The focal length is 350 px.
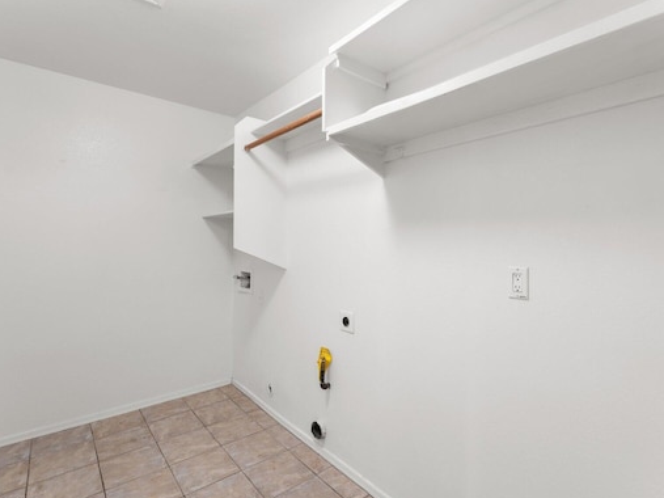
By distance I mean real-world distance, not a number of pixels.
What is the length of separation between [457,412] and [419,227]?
0.81 meters

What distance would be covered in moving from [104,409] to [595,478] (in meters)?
3.08

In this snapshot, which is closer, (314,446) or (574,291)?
(574,291)

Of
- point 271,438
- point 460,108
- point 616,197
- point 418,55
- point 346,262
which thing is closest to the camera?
point 616,197

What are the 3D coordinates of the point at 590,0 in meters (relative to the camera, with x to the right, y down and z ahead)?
(0.81, -0.78, 1.07)

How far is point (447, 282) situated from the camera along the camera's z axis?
1.49 m

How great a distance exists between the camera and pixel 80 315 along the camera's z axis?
2.65 metres

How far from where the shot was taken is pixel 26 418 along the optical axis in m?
2.46

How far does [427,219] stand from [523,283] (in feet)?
1.63

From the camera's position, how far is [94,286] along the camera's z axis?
2.70m

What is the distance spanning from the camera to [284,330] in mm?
2549

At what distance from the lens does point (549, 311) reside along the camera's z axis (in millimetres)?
1170

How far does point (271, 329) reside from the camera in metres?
2.71

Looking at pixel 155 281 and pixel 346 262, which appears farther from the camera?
pixel 155 281

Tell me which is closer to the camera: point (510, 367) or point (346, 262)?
point (510, 367)

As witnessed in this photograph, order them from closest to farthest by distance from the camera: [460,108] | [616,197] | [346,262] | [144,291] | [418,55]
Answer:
[616,197], [460,108], [418,55], [346,262], [144,291]

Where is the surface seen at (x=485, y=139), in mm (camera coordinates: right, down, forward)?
(605, -429, 1357)

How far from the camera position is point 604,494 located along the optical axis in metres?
1.04

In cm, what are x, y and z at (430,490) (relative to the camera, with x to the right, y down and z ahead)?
(45, 109, 155)

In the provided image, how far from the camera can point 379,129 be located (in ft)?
4.84

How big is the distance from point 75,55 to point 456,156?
94.7 inches

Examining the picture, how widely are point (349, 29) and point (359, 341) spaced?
5.47 feet

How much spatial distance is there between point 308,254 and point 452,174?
1113 mm
